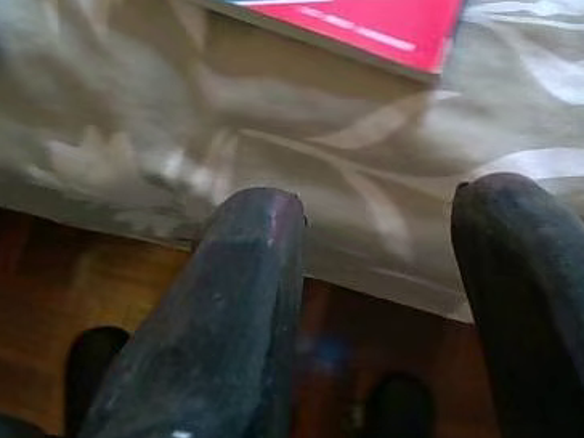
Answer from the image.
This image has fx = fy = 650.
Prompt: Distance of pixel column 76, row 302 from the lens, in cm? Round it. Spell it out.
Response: sixty-nine centimetres

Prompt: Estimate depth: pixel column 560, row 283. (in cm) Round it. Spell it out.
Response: seven centimetres

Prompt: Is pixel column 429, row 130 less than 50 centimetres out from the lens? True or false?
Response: true

